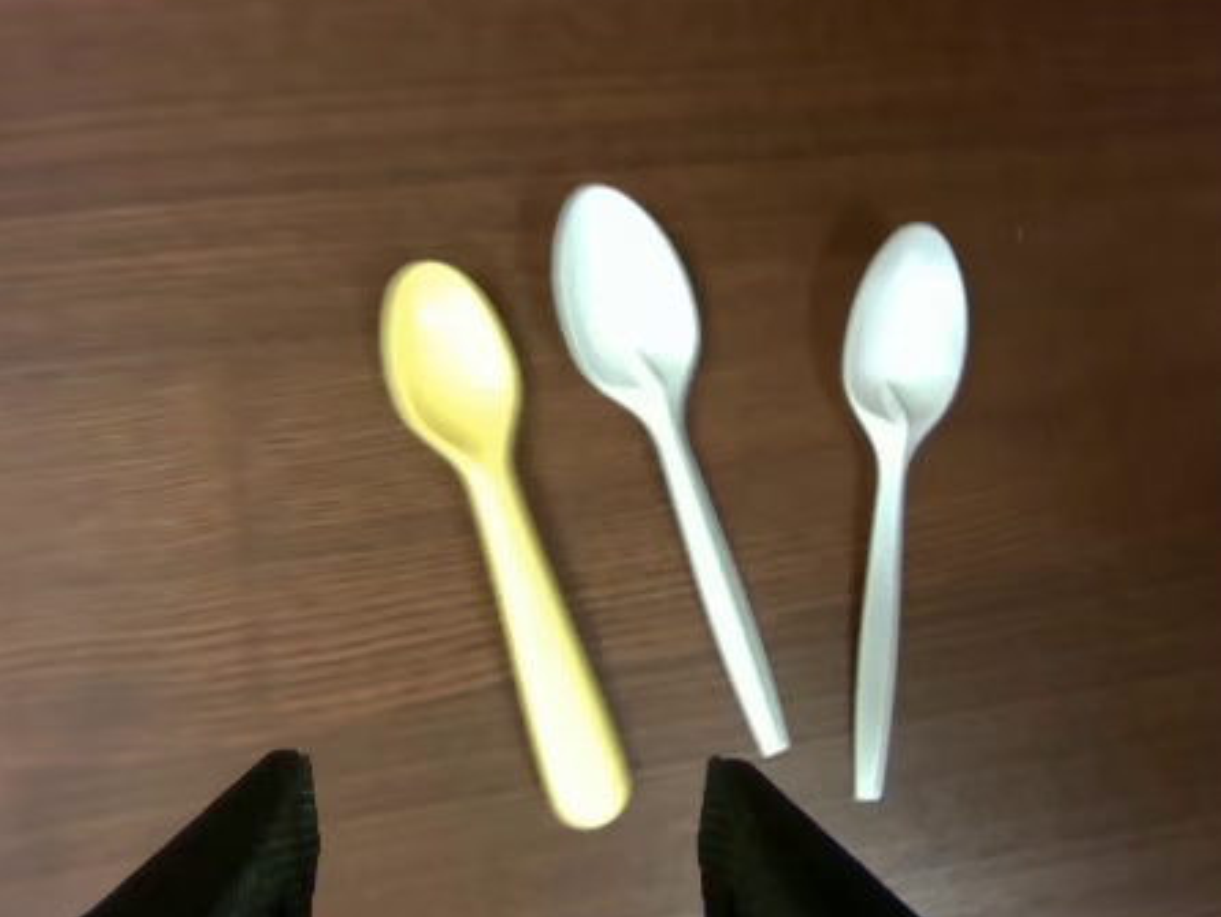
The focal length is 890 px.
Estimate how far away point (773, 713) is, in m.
0.257
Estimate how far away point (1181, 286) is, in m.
0.285
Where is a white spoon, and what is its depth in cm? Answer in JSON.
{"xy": [628, 307], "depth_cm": 24.4}
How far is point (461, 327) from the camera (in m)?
0.236
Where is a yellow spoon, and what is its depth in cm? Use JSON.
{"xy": [444, 340], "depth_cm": 23.6}
